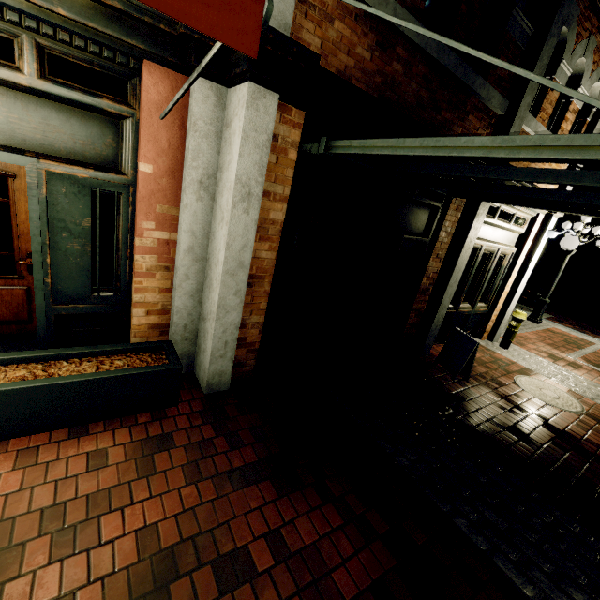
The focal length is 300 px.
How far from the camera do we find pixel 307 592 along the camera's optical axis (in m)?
1.92

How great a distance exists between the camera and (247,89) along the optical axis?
8.06 feet

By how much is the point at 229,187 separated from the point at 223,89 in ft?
2.93

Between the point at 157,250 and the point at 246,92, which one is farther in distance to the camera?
the point at 157,250

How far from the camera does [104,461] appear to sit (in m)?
2.43

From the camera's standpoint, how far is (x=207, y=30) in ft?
3.59

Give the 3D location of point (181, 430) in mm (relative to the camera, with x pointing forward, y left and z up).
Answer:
(2869, 1134, -1251)

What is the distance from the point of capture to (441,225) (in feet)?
16.0

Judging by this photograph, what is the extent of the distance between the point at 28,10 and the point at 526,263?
27.9 ft

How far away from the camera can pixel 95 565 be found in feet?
5.94

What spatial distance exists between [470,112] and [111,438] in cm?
577

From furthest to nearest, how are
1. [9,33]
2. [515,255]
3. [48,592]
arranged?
1. [515,255]
2. [9,33]
3. [48,592]

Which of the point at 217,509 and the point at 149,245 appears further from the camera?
the point at 149,245

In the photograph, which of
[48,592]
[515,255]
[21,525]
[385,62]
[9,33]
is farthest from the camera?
[515,255]

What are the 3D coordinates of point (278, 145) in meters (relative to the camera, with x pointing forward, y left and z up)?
(2.93, 0.21, 1.51)

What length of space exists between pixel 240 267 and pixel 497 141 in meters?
2.27

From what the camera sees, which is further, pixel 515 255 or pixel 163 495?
pixel 515 255

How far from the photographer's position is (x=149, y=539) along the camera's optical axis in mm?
1998

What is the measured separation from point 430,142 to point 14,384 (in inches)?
139

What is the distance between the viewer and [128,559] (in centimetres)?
187

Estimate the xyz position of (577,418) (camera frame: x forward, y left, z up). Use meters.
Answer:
(4.81, -4.44, -1.90)

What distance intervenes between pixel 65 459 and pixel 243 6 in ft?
10.3

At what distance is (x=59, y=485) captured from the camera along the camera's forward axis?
7.18 ft
